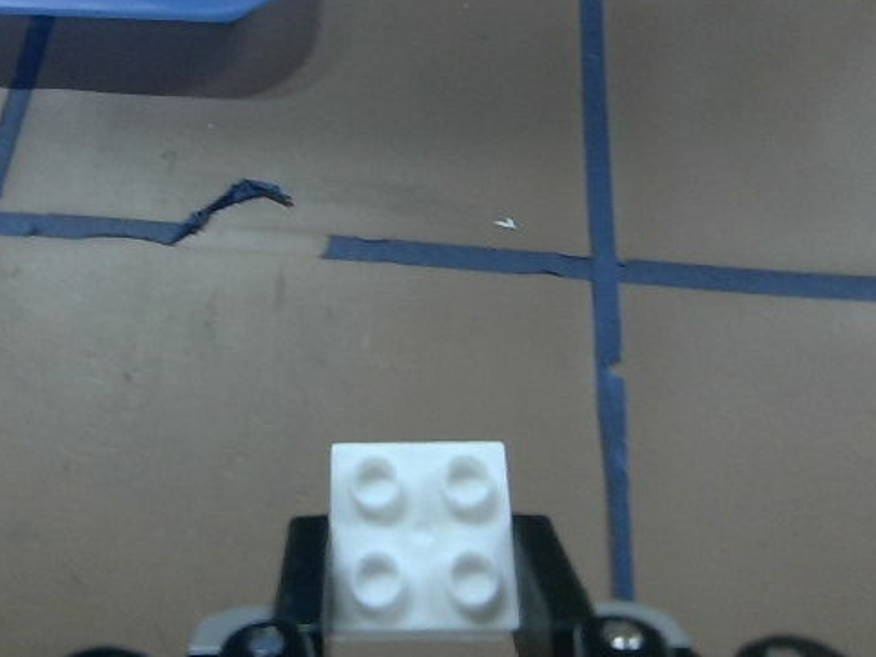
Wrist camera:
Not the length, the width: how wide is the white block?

3.1 cm wide.

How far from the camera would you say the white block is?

About 14.9 cm from the camera.

